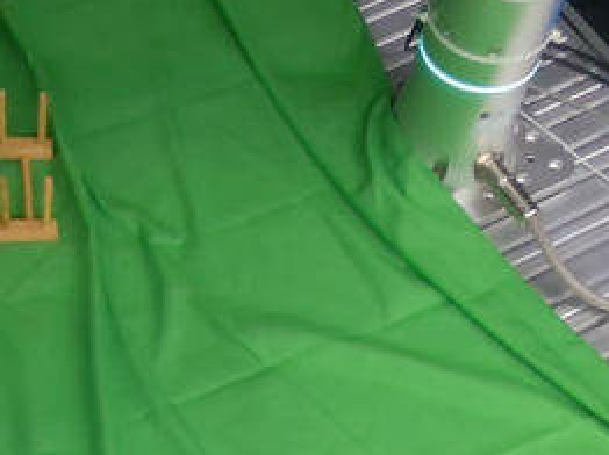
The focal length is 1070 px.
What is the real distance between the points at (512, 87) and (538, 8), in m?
0.111
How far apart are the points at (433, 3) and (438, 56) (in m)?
0.053
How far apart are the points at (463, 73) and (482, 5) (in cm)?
8.8
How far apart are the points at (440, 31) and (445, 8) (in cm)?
2.8
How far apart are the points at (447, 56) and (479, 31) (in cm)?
5.3
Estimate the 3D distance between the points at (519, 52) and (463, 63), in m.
0.053
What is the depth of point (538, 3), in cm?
97.8
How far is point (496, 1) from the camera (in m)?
0.977
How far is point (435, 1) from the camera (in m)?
1.041
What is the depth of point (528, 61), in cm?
105.9
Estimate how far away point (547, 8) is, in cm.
99.1
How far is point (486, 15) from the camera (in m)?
0.994
